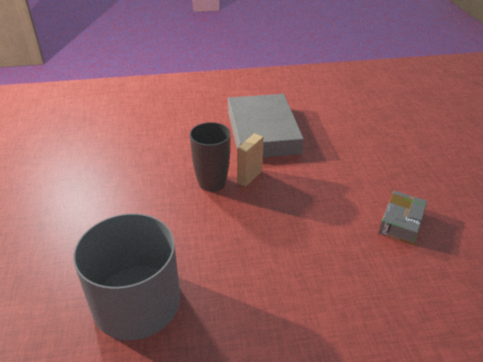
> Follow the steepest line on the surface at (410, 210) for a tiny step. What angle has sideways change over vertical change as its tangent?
90 deg
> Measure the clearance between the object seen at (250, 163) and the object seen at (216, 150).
8 mm
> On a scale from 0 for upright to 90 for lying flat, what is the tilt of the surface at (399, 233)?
0 deg
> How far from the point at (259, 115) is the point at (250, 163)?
128 mm
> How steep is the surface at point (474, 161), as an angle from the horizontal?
0 deg
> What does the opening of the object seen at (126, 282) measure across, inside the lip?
88 mm
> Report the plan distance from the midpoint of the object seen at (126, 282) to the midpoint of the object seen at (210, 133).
201 mm
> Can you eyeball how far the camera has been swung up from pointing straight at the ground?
50 deg
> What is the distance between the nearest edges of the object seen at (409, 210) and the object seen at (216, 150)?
199 mm
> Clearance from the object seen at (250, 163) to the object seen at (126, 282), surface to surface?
168 mm
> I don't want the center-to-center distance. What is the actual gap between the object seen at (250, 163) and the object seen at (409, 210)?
173 mm
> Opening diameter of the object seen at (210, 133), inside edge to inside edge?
48 mm
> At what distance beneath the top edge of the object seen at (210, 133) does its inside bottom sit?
76 mm
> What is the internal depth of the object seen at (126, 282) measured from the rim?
79 mm
